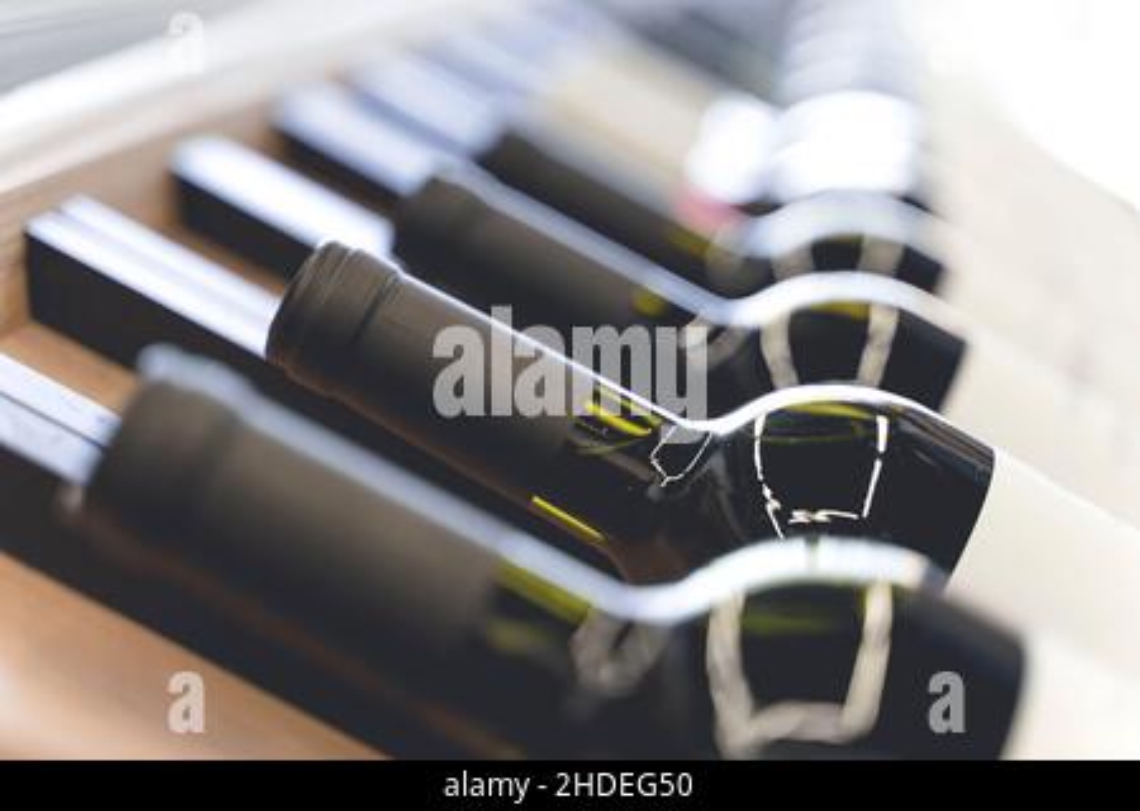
[request] Report the depth value at the black bottle cap at [328, 312]. Answer in cm. Leave out the unit.
[reply] 39.2
